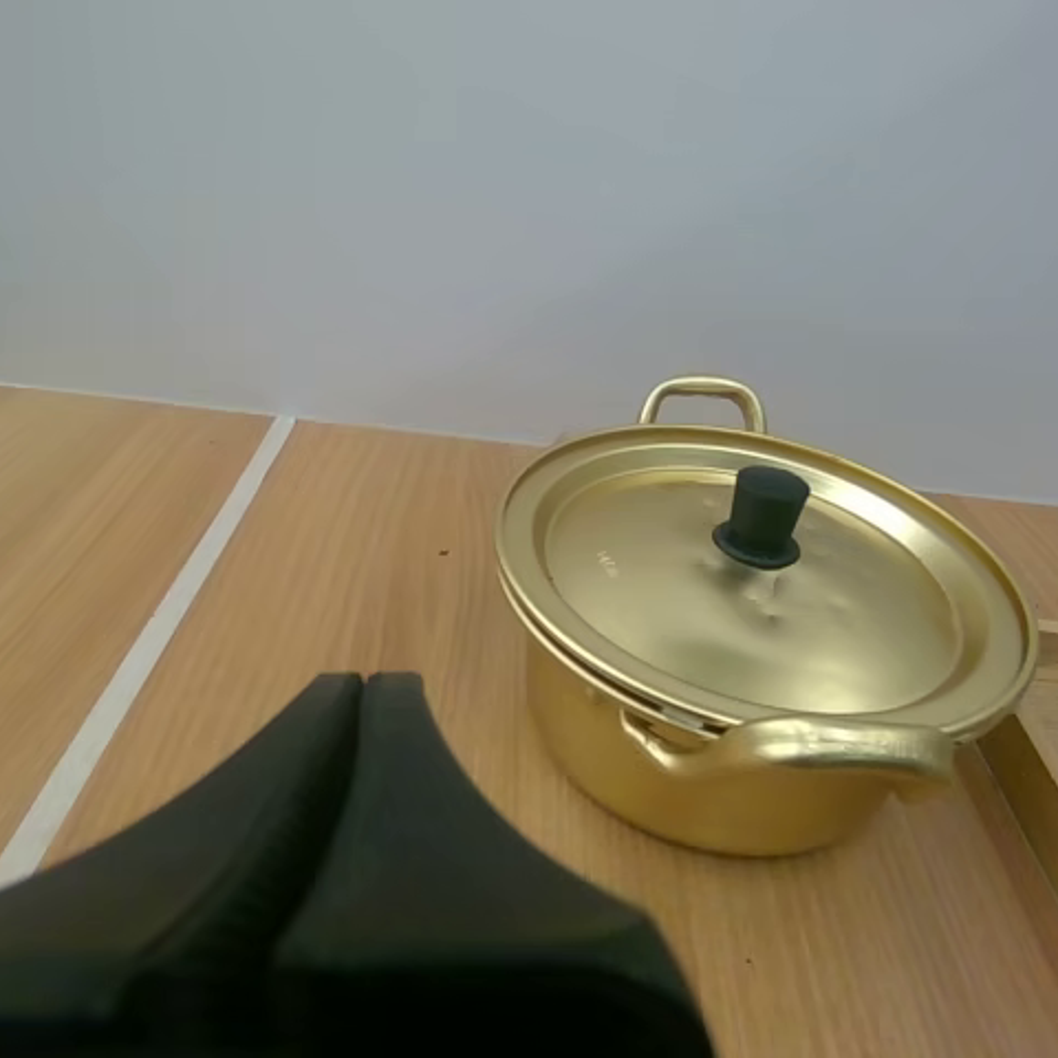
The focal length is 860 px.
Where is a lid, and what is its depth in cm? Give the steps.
Location: (805, 585)
Edge pixels: (547, 454), (985, 727)
Apparent span = sqrt((985 - 547)^2 + (727 - 454)^2) = 516 px
Actual span ≈ 16.9 cm
Distance from the camera = focal length * actual span / apparent span = 860 * 16.9 / 516 = 28.2 cm
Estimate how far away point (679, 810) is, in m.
0.255
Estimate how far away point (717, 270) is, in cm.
43.2
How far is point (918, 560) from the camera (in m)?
0.298
